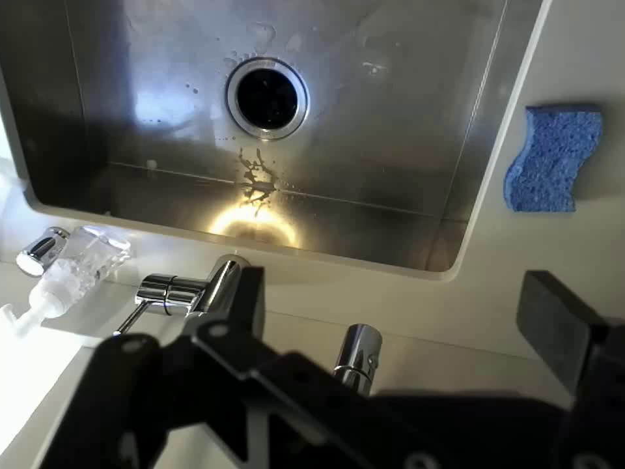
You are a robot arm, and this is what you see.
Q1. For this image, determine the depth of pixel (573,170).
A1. 47.0 cm

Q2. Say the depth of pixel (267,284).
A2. 63.5 cm

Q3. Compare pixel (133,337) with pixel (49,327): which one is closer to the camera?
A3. pixel (133,337)

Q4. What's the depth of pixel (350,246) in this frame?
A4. 66.4 cm

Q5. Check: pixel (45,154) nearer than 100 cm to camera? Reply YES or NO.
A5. YES

